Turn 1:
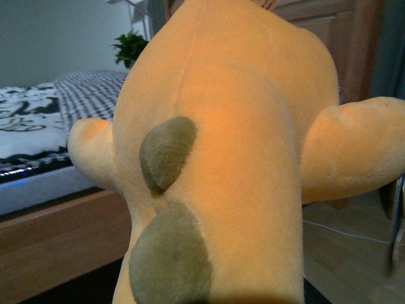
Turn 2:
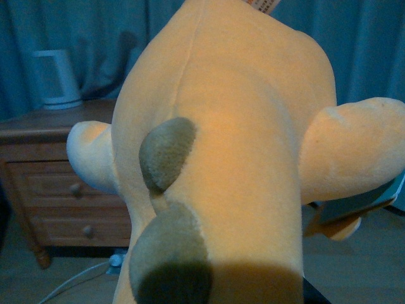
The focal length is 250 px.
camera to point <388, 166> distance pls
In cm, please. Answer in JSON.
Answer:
{"answer_cm": 10.0}
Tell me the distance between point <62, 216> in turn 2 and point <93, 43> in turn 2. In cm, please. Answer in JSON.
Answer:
{"answer_cm": 60.2}
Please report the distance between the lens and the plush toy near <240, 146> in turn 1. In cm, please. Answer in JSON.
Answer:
{"answer_cm": 6.7}
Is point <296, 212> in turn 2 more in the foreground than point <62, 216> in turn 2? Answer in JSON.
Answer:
{"answer": true}
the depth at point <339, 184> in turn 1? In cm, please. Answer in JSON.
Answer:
{"answer_cm": 10.3}
